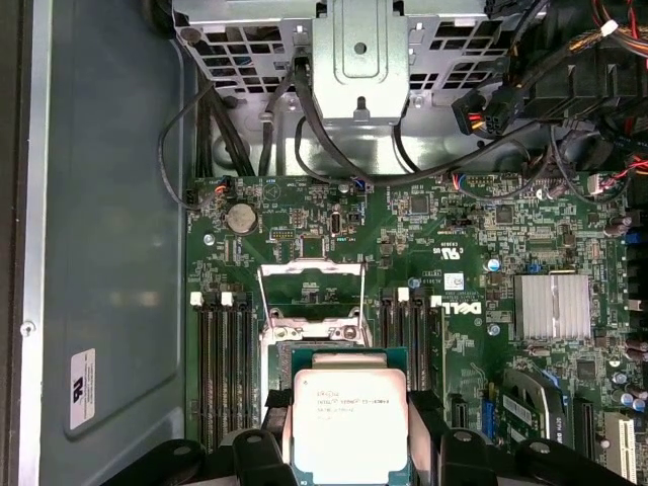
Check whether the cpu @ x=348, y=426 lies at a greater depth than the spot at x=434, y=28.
No.
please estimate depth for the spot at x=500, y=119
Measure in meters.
It's roughly 0.189 m from the lens.
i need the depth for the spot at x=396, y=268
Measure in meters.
Estimated at 0.275 m.
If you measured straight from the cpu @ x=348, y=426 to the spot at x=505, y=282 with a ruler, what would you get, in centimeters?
Close to 17.7 cm.
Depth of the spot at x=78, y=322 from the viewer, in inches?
Roughly 6.5 in from the viewpoint.
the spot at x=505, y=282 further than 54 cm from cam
No.
